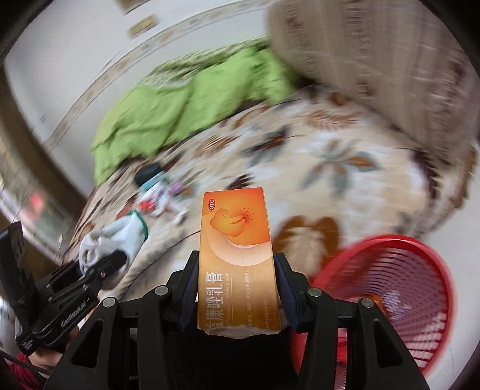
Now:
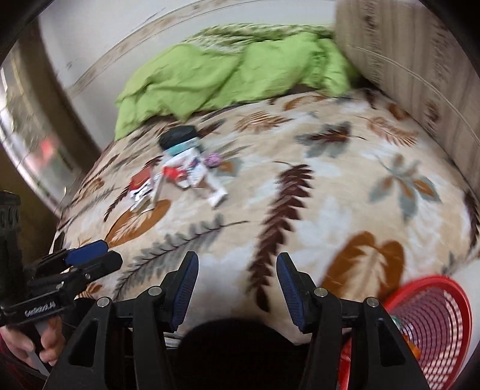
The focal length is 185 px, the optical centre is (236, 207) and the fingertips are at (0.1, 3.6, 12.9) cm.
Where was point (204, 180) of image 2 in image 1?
[167, 206]
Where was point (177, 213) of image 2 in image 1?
[154, 236]
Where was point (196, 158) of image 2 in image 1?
[161, 190]
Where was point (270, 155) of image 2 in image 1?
[220, 174]
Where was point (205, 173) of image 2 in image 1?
[167, 201]
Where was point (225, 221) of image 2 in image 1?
[187, 234]
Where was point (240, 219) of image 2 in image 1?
[198, 229]
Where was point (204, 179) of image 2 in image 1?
[167, 206]
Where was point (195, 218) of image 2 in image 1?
[167, 237]
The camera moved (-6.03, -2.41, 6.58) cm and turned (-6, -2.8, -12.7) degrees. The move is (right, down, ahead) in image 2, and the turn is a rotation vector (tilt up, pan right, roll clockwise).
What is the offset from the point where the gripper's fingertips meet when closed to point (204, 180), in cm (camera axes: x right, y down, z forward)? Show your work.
Same point in image 1: (167, 206)
Lens distortion: too large to triangulate
Depth by eye ≈ 28.1 cm
Right of the camera ≈ -5.0 cm
Down from the camera ≈ -4.2 cm
Offset = (right, down, depth) - fingertips = (-5.0, -4.2, 28.1) - (0.1, 3.6, 12.9) = (-5.1, -7.8, 15.2) cm
Is that point where the fingertips would close? no
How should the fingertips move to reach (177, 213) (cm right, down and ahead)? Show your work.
Same point in image 1: (154, 236)
Lens distortion: too large to triangulate
Depth by eye ≈ 30.1 cm
Right of the camera ≈ -10.1 cm
Down from the camera ≈ 1.0 cm
Offset = (right, down, depth) - fingertips = (-10.1, 1.0, 30.1) - (0.1, 3.6, 12.9) = (-10.2, -2.6, 17.2) cm
Is that point where the fingertips would close? no
